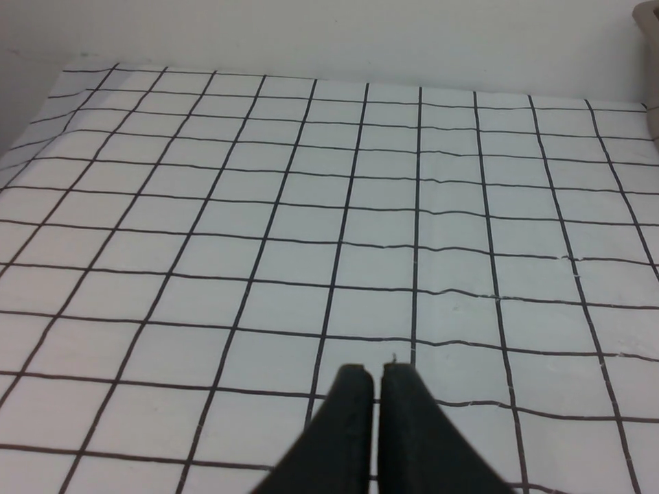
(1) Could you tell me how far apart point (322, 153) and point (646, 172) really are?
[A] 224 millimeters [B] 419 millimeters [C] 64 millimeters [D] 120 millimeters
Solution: A
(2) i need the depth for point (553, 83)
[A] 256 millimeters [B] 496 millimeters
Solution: B
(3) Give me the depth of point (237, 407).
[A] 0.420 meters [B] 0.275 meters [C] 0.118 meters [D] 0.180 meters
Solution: B
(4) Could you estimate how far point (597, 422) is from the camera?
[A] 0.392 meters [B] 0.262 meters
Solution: B
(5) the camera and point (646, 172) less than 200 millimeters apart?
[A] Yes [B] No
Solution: B
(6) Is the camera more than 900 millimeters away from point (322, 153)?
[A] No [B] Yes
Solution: A
